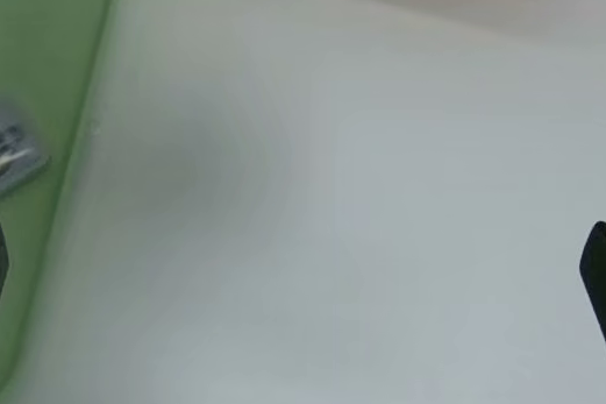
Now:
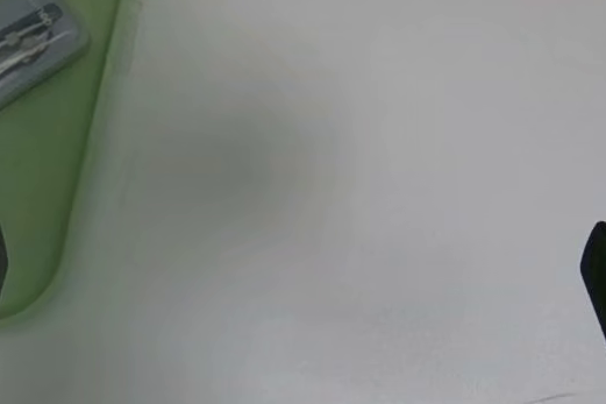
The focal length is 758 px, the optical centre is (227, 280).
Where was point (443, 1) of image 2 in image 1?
[371, 126]
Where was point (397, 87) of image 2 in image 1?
[329, 203]
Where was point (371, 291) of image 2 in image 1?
[306, 389]
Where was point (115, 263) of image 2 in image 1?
[70, 363]
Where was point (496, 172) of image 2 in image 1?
[418, 280]
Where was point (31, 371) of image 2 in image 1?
out of view
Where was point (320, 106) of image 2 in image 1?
[260, 219]
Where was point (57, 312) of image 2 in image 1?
out of view
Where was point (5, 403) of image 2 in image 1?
out of view
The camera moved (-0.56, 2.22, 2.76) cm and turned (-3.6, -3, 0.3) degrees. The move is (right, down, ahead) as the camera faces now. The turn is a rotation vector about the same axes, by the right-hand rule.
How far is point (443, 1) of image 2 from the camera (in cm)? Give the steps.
Same point in image 1: (371, 126)
Lens distortion: small
Without the rotation = (371, 126) rotated by (3.6, 3, -0.3) degrees = (414, 73)
Disparity in y = 73 − 1 = 72 px
Pixels from centre = 73 − 280 = -207 px
Depth = (focal length × move down − pixels from centre × move ahead) / disparity = (758 × 2.22 − (-207) × 2.76) / 72 = (1682.76 − (-571.32)) / 72 = 2254.08 / 72 = 31.3 cm
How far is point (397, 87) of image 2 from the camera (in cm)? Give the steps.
Same point in image 1: (329, 203)
Lens distortion: small
Without the rotation = (329, 203) rotated by (3.6, 3, -0.3) degrees = (370, 153)
Disparity in y = 153 − 87 = 66 px
Pixels from centre = 153 − 280 = -127 px
Depth = (focal length × move down − pixels from centre × move ahead) / disparity = (758 × 2.22 − (-127) × 2.76) / 66 = (1682.76 − (-350.52)) / 66 = 2033.28 / 66 = 30.8 cm
